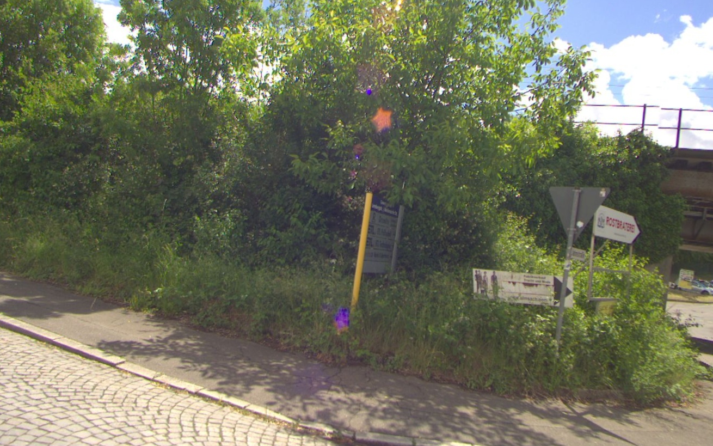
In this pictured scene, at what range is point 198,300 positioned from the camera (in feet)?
25.6

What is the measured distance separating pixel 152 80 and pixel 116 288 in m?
4.30

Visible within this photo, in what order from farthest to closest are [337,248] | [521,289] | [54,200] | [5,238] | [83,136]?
[83,136] → [54,200] → [5,238] → [337,248] → [521,289]

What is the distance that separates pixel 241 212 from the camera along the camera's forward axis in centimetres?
942

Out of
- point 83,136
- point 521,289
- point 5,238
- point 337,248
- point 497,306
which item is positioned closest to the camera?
point 497,306

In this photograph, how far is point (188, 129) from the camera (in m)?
11.4

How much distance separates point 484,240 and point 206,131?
223 inches

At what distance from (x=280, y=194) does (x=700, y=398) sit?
24.9ft

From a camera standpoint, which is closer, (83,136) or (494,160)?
(494,160)

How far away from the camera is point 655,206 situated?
15012mm

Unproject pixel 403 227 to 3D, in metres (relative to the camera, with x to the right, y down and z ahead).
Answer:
(0.77, 0.07, 8.84)

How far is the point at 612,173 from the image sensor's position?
14377 mm

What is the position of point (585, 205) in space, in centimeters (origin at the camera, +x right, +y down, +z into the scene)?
(304, -23, 723)

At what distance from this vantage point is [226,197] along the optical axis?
10550 mm

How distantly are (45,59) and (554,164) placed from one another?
44.3 feet

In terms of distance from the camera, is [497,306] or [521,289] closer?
[497,306]

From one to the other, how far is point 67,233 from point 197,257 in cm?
345

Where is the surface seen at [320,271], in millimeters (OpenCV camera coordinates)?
(-506, 664, 7612)

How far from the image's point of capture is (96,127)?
1197 centimetres

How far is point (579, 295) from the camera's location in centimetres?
873

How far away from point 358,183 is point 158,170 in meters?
4.79

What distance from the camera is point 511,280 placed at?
26.2 ft

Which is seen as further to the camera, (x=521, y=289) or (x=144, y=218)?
(x=144, y=218)
